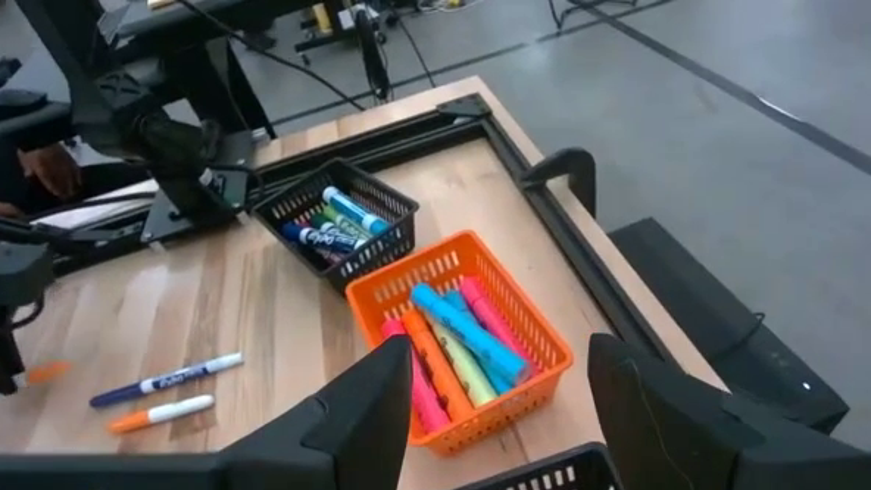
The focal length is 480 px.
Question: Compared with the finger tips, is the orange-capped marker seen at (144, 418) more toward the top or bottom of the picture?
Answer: Bottom.

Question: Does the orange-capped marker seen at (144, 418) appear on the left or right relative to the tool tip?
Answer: Left.

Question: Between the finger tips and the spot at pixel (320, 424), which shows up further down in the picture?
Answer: The spot at pixel (320, 424).

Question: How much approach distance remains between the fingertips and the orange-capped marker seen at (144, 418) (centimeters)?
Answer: ~21.9 centimeters.

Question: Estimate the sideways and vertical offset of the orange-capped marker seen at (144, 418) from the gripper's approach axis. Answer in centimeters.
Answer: Left by 26.3 centimeters, down by 19.5 centimeters.

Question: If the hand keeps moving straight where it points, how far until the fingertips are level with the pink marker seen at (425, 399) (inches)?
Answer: ~7.2 inches.

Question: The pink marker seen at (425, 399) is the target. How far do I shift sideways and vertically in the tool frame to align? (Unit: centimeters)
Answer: Left by 3.1 centimeters, down by 14.8 centimeters.

